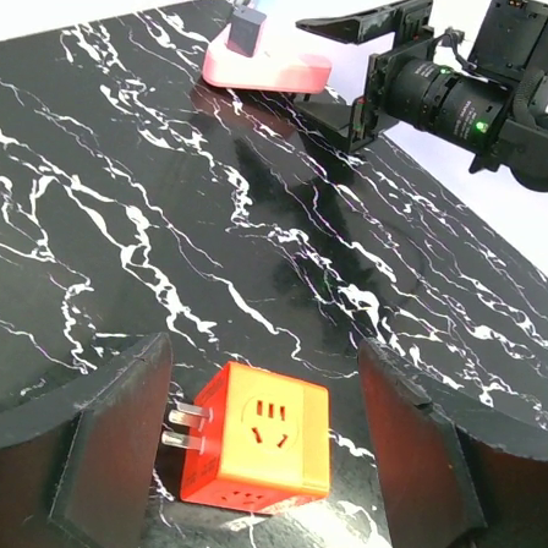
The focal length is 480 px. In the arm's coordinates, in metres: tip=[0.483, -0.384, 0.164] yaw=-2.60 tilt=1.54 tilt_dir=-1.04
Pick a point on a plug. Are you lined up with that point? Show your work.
Plug: pixel (255, 443)
Going straight down, the gripper lands at: (150, 481)
Gap right in the image: about 0.035 m
Gap up in the image: about 0.007 m
Image right, in the arm's axes = (cos(yaw), sin(yaw)) = (cos(-2.60), sin(-2.60)) = (-0.857, -0.516)
Image up, in the arm's axes = (-sin(yaw), cos(yaw)) = (0.516, -0.857)
Move = gap right * image right + gap up * image up = 0.035 * (-0.857, -0.516) + 0.007 * (0.516, -0.857) = (-0.026, -0.024) m
New position = tip + move = (0.483, -0.384) + (-0.026, -0.024) = (0.457, -0.408) m
Length of the move = sqrt((-0.026)^2 + (-0.024)^2) = 0.035 m
Lined up (within 0.02 m)? 0.035 >= 0.02, so no
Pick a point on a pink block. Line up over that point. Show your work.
Pink block: pixel (277, 67)
Going straight down, the gripper lands at: (150, 481)
Gap right in the image: about 0.046 m
Gap up in the image: about 0.393 m
Image right, in the arm's axes = (cos(yaw), sin(yaw)) = (cos(-2.60), sin(-2.60)) = (-0.857, -0.516)
Image up, in the arm's axes = (-sin(yaw), cos(yaw)) = (0.516, -0.857)
Move = gap right * image right + gap up * image up = 0.046 * (-0.857, -0.516) + 0.393 * (0.516, -0.857) = (0.163, -0.361) m
New position = tip + move = (0.483, -0.384) + (0.163, -0.361) = (0.646, -0.745) m
Length of the move = sqrt(0.163^2 + (-0.361)^2) = 0.396 m
Lined up before moving (within 0.02 m)? 0.396 >= 0.02, so no
